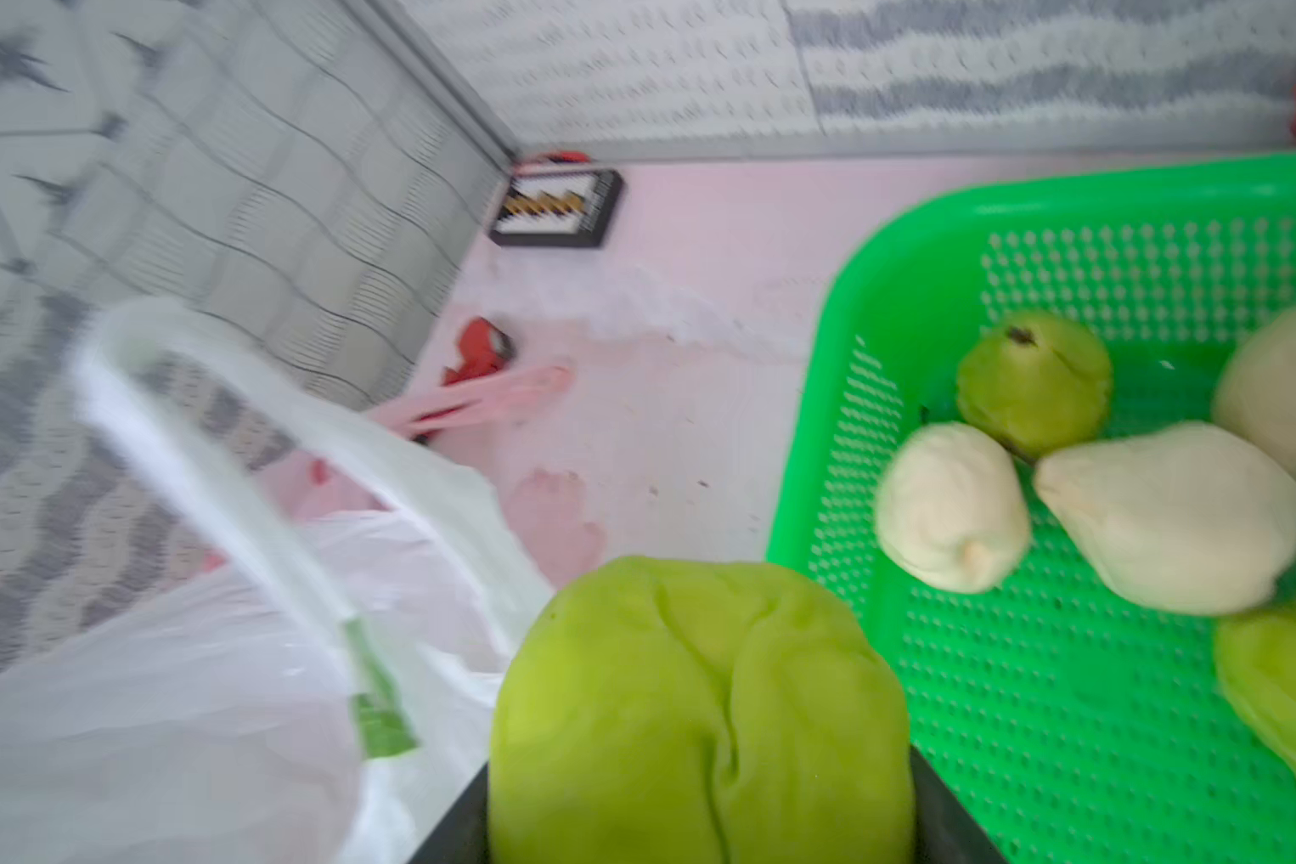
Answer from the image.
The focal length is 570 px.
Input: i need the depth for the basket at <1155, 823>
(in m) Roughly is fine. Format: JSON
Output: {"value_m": 0.24}
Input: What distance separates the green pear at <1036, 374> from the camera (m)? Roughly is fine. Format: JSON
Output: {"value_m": 0.24}
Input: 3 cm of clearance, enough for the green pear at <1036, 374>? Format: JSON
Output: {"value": false}
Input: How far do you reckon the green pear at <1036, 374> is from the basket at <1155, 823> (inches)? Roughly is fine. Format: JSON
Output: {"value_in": 7}
